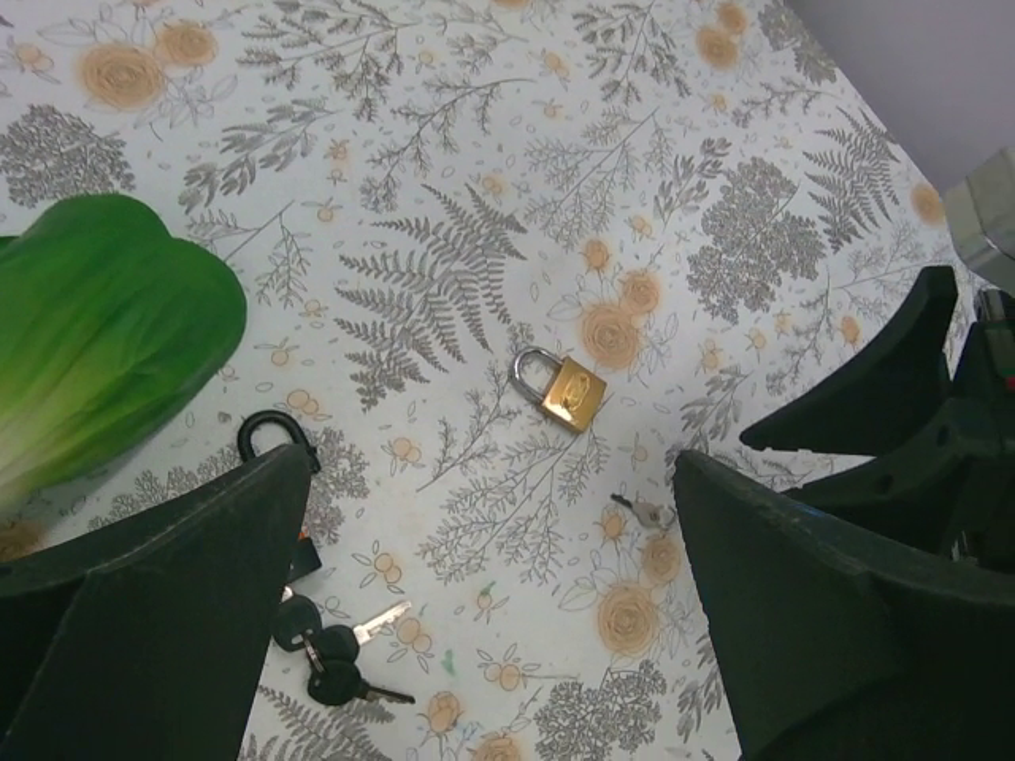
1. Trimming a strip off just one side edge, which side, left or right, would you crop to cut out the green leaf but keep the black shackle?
left
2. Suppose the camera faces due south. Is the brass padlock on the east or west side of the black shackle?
west
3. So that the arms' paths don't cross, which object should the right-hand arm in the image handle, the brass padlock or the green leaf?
the brass padlock
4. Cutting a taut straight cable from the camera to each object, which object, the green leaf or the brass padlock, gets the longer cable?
the brass padlock
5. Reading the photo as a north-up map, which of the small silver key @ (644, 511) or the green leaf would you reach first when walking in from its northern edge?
the green leaf
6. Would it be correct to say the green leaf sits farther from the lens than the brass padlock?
no
